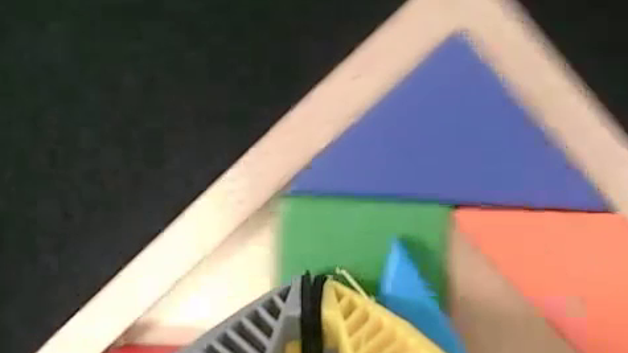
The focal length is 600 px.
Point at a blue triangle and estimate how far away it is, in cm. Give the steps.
Pixel: (447, 138)
Edge pixels: (448, 202), (456, 35)
Size in the image = √((456 − 448)² + (202 − 35)²) = 167 px
Actual size ≈ 3.4 cm
Depth = focal length × actual size / size in the image = 600 × 3.4 / 167 = 12.2 cm
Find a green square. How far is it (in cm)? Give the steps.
Pixel: (325, 234)
Edge pixels: (279, 242), (444, 254)
Size in the image = √((444 − 279)² + (254 − 242)²) = 165 px
Actual size ≈ 3.5 cm
Depth = focal length × actual size / size in the image = 600 × 3.5 / 165 = 12.7 cm
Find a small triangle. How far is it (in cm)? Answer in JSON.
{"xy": [514, 347], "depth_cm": 12.8}
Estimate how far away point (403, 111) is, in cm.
12.5
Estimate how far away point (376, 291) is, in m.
0.128
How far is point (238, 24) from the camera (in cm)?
13.0
